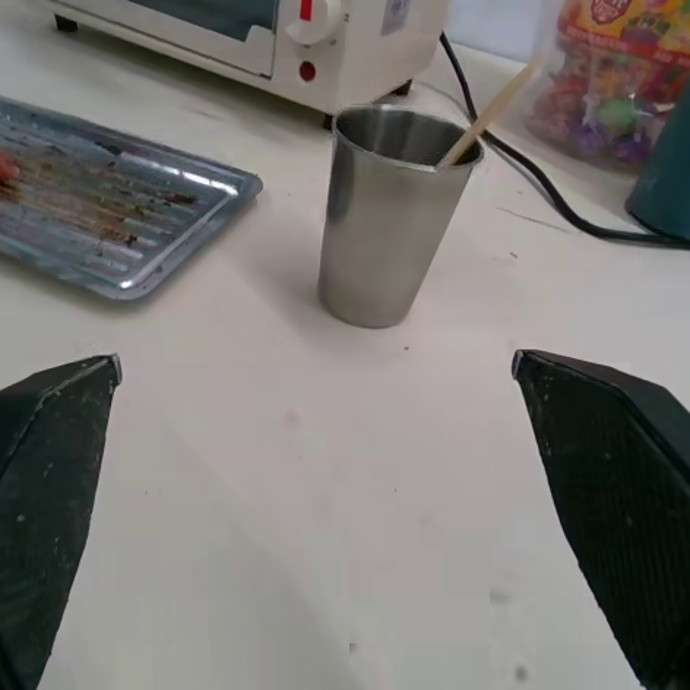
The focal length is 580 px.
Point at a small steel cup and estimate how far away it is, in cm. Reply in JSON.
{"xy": [386, 214], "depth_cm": 23.6}
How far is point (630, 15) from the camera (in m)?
0.442
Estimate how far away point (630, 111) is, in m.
0.475
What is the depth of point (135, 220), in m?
0.319
